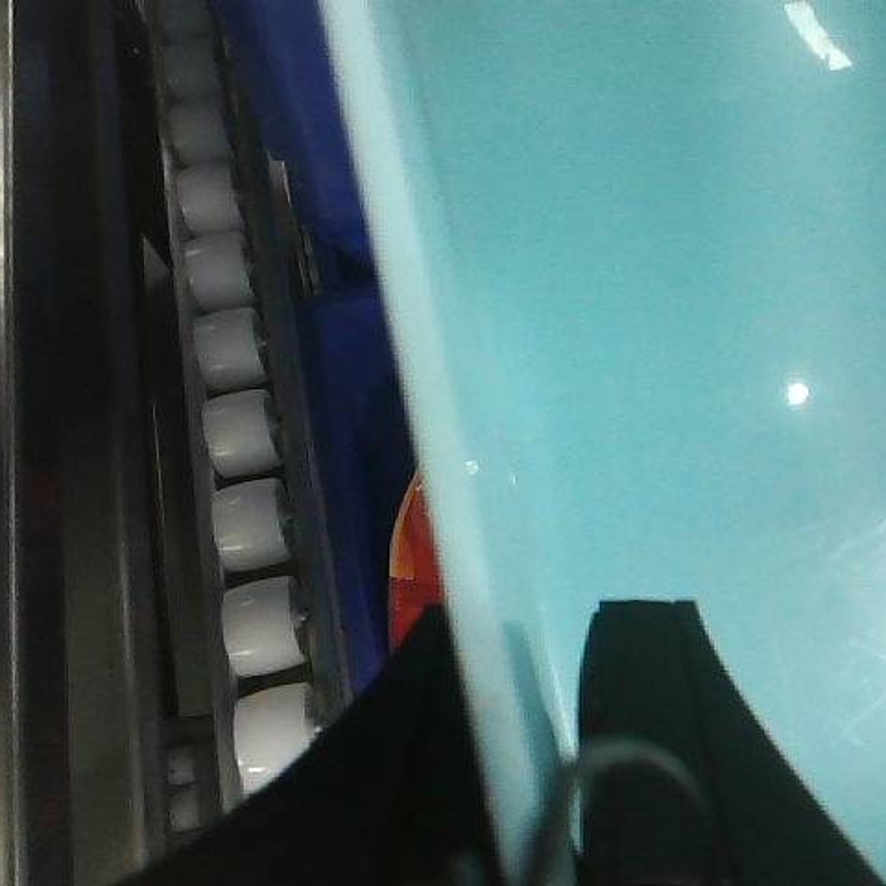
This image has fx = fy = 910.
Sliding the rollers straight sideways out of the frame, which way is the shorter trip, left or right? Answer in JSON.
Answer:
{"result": "left"}
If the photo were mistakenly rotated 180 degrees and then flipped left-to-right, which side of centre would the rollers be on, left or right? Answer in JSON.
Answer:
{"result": "left"}
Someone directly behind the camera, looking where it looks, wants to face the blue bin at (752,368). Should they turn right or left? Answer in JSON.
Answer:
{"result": "right"}
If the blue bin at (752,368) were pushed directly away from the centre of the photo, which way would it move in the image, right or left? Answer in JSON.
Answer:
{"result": "right"}
